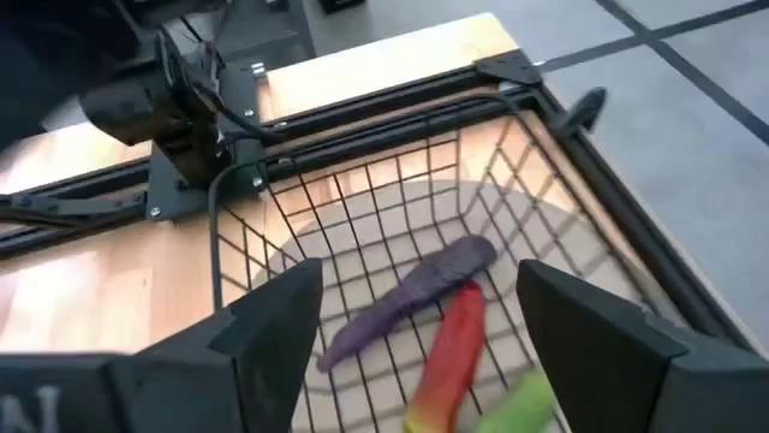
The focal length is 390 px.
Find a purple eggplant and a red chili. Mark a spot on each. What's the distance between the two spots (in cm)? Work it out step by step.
Purple eggplant: at (409, 298), depth: about 30.6 cm
Red chili: at (451, 349), depth: about 28.2 cm
Difference across the image: about 4.3 cm
Depth difference = 30.6 - 28.2 = 2.4 cm
Distance = sqrt(difference across the image^2 + depth difference^2) = sqrt(4.3^2 + 2.4^2) = 4.9 cm
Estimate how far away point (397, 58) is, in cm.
50.9
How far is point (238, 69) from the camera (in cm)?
50.6
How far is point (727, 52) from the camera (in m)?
1.575
